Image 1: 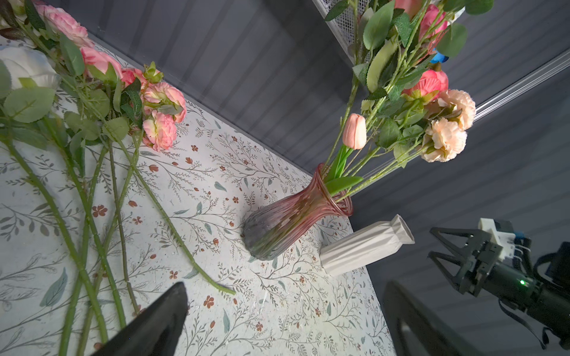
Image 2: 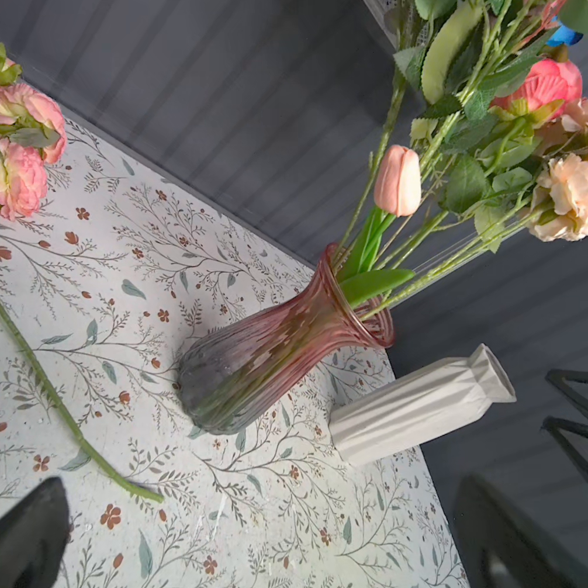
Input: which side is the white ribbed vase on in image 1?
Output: right
